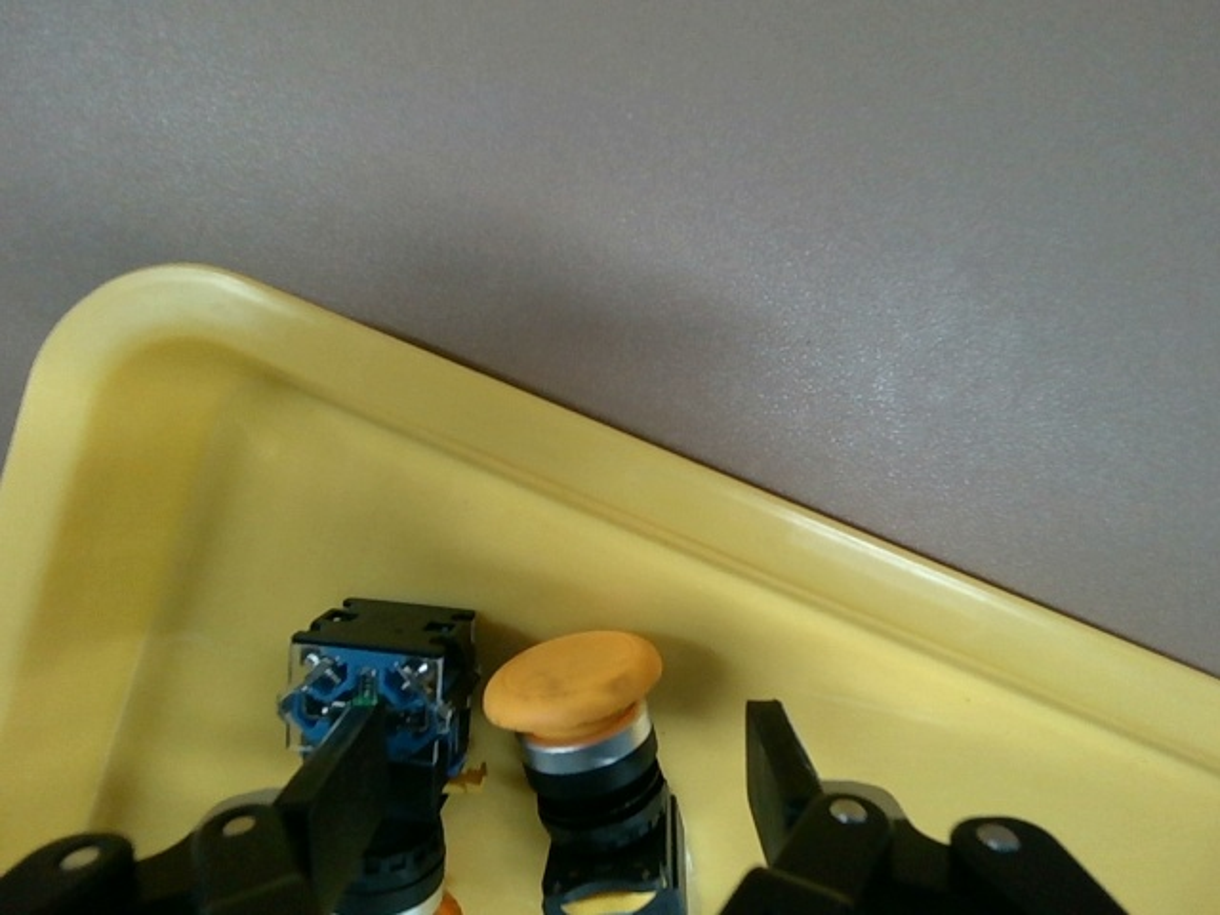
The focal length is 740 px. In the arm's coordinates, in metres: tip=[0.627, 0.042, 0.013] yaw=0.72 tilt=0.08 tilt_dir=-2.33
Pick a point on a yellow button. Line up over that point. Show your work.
Yellow button: at (569, 685)
Spot straight below the gripper: (565, 729)
Error right in the image ≈ 0.003 m
Error up in the image ≈ 0.015 m
Image right, in the arm's axes = (cos(yaw), sin(yaw)) = (cos(0.72), sin(0.72)) = (0.752, 0.659)
Image up, in the arm's axes = (-sin(yaw), cos(yaw)) = (-0.659, 0.752)
Move = error right × image right + error up × image up = 0.003 × (0.752, 0.659) + 0.015 × (-0.659, 0.752) = (-0.008, 0.013) m
Target = tip + move = (0.627, 0.042) + (-0.008, 0.013) = (0.619, 0.055) m
Length of the move = √((-0.008)² + 0.013²) = 0.015 m
Lined up before moving (within 0.02 m)? 0.015 < 0.02, so yes
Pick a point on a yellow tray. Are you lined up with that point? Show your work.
Yellow tray: at (235, 458)
Spot straight below the gripper: (565, 729)
Error right in the image ≈ -0.081 m
Error up in the image ≈ 0.059 m
Image right, in the arm's axes = (cos(yaw), sin(yaw)) = (cos(0.72), sin(0.72)) = (0.752, 0.659)
Image up, in the arm's axes = (-sin(yaw), cos(yaw)) = (-0.659, 0.752)
Move = error right × image right + error up × image up = -0.081 × (0.752, 0.659) + 0.059 × (-0.659, 0.752) = (-0.100, -0.009) m
Target = tip + move = (0.627, 0.042) + (-0.100, -0.009) = (0.527, 0.033) m
Length of the move = √((-0.100)² + (-0.009)²) = 0.100 m
Lined up (within 0.02 m)? 0.100 ≥ 0.02, so no
